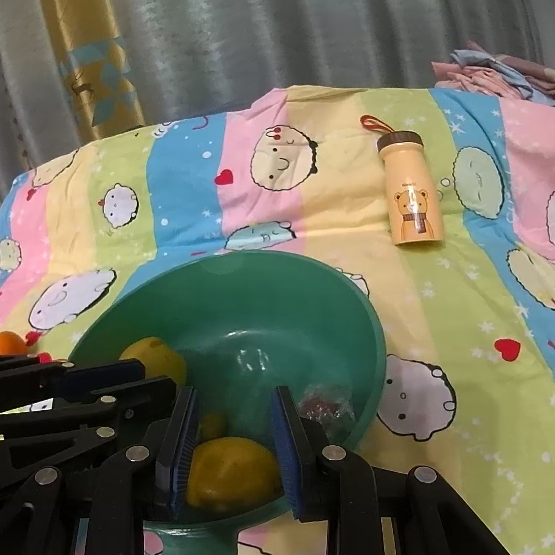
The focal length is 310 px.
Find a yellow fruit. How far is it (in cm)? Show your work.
Location: (160, 360)
Edge pixels: (132, 343), (185, 379)
Apparent size = sqrt((185 - 132)^2 + (379 - 343)^2) = 64 px
True size: about 4.9 cm
Distance = focal length * true size / apparent size = 310 * 4.9 / 64 = 23.7 cm
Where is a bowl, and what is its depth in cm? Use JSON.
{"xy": [254, 322], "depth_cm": 26.6}
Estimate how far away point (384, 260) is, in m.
0.320
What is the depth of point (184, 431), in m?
0.091
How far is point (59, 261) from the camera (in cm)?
53.9
